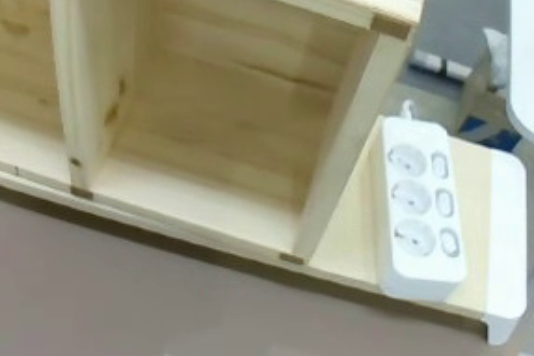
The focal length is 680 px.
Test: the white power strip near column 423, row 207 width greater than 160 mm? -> no
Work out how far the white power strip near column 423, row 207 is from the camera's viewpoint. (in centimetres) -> Around 59.6 cm.
